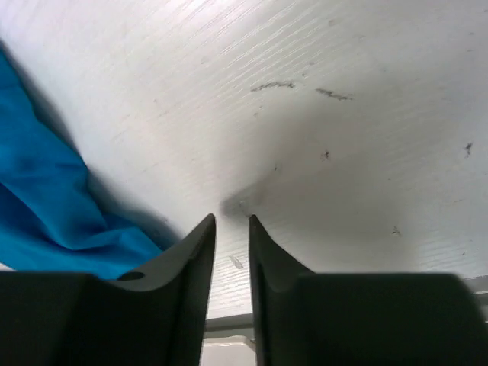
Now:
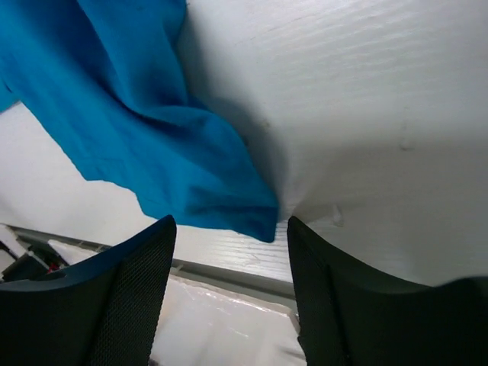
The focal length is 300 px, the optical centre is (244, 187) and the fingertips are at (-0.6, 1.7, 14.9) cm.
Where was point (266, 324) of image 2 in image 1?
[233, 356]
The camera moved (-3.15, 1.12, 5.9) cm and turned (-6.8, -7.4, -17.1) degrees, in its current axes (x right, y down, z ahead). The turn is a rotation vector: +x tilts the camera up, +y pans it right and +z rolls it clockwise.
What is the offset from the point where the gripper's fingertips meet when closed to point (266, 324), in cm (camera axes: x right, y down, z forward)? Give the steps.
Match in image 1: (233, 356)
Lens distortion: small
With the camera's turn undone = (233, 356) rotated by (6.8, 7.4, 17.1) degrees = (230, 307)
Parallax in x = 230 - 266 = -36 px
Pixels from centre = 230 - 244 = -14 px
Depth = (focal length * move right - pixels from centre * move ahead) / parallax = (300 * (-3.15) - (-14) * 5.9) / (-36) = (-945 - (-82.6)) / (-36) = -862.4 / (-36) = 24.0 cm
Right of the camera = (x - centre x) * depth / focal length = (266 - 244) * 24.0 / 300 = 1.8 cm
Down from the camera = (y - centre y) * depth / focal length = (324 - 187) * 24.0 / 300 = 11.0 cm
Offset = (right, down, depth) - fingertips = (1.8, 11.0, 24.0) - (-0.6, 1.7, 14.9) = (2.4, 9.3, 9.1) cm
Between the fingers? no
